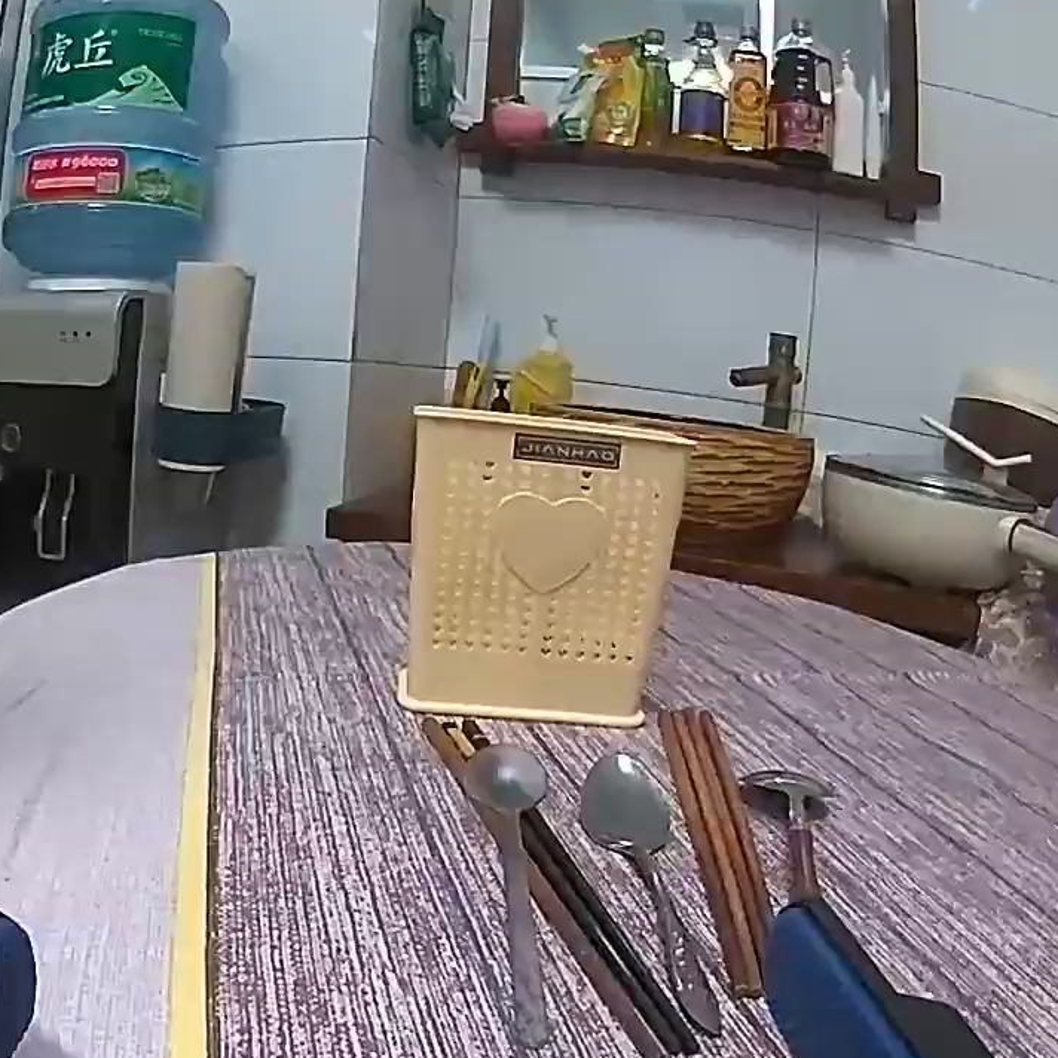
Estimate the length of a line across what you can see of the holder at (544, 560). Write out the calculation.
True span ≈ 13.0 cm
Opposite edges: (412, 558), (665, 578)
Apparent span = √((665 - 412)² + (578 - 558)²) = 254 px
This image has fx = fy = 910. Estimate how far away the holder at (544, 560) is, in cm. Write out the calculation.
Depth = focal length × true span / apparent span = 910 × 13.0 / 254 = 46.6 cm
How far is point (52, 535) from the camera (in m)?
1.010
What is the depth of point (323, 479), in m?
1.168
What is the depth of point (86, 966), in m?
0.252
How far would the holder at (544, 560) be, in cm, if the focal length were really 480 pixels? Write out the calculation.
Depth = focal length × true span / apparent span = 480 × 13.0 / 254 = 24.6 cm
